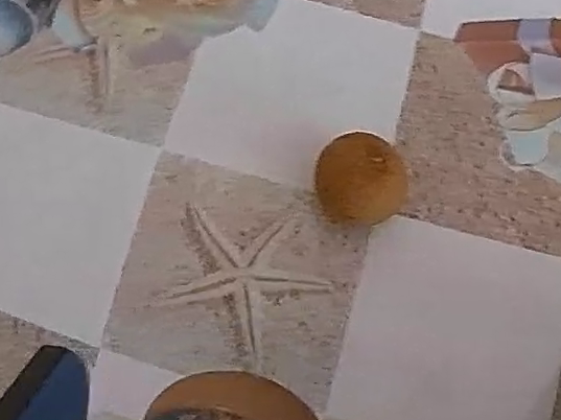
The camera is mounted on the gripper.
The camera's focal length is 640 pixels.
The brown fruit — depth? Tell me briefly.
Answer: The brown fruit sits 17.0 centimetres from the camera.
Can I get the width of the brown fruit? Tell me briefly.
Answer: The physical width of the brown fruit comes out to 2.6 centimetres.
